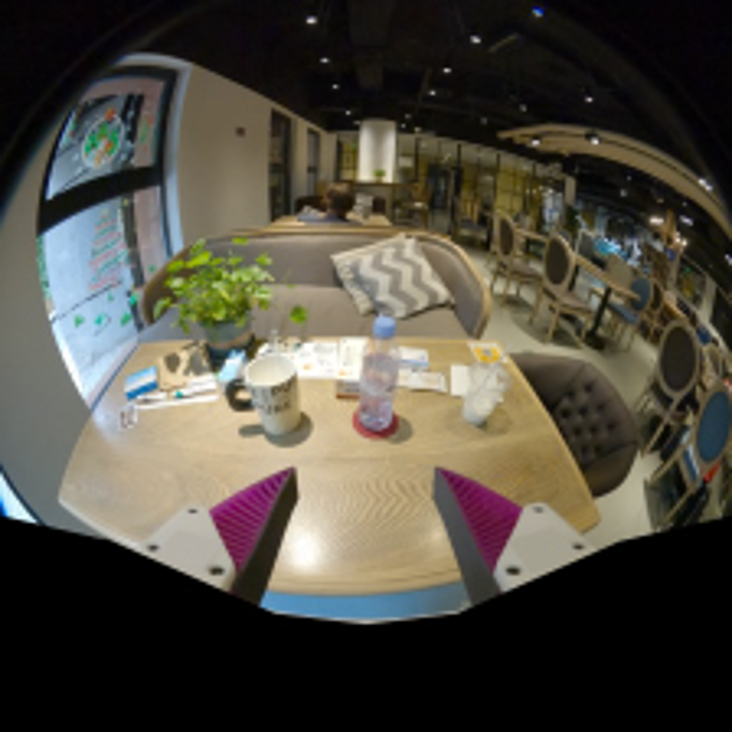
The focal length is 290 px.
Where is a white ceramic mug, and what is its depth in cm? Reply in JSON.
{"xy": [282, 406], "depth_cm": 46.2}
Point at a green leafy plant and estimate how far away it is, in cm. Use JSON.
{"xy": [217, 292], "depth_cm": 56.2}
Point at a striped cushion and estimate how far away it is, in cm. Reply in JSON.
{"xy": [400, 282], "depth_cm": 134.1}
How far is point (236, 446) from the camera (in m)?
0.47
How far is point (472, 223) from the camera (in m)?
5.46
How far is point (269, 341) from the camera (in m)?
0.75
